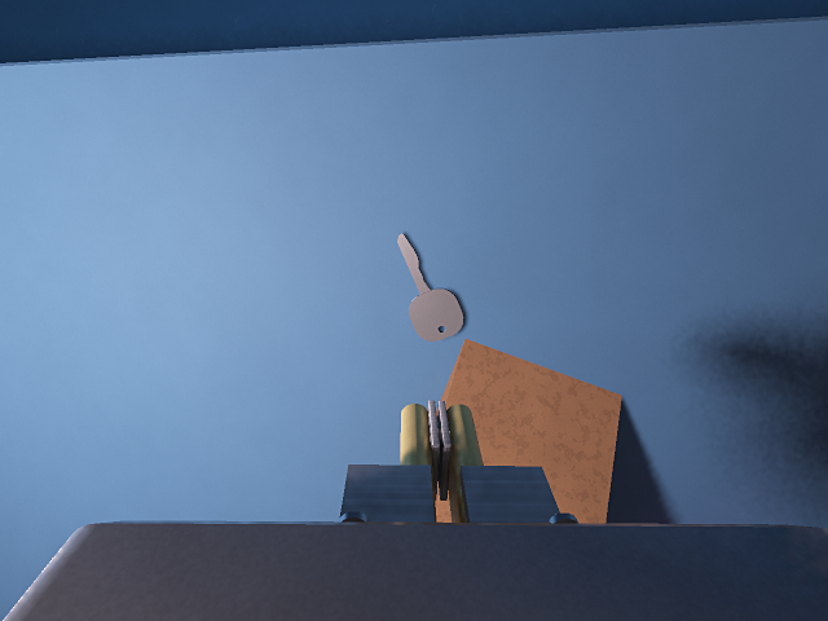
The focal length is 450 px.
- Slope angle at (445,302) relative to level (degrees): 0 deg
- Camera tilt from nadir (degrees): 16 deg
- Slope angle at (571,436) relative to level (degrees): 41 deg
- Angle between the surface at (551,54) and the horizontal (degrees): 0 deg
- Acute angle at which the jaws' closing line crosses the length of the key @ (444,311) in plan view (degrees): 65 deg
